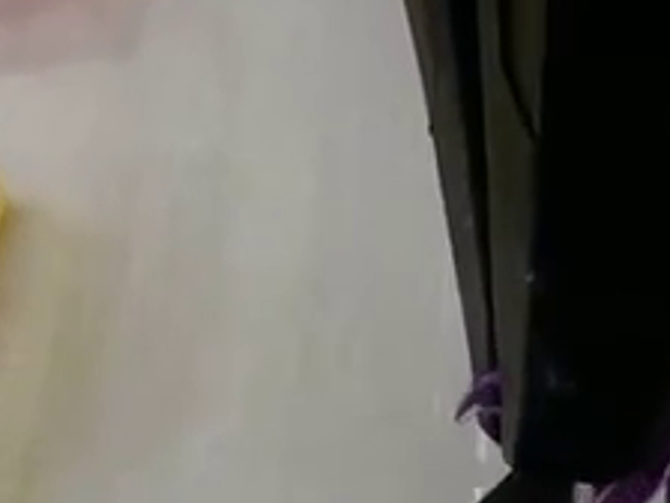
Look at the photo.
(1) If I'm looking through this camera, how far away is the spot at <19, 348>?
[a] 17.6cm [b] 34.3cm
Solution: b
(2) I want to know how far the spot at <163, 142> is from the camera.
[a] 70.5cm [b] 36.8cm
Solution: b
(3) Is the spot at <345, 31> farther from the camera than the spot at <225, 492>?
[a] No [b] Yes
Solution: b
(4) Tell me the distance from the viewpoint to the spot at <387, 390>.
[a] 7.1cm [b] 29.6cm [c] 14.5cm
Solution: b
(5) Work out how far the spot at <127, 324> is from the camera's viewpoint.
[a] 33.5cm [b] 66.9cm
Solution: a
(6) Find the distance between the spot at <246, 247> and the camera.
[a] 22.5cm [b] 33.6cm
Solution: b
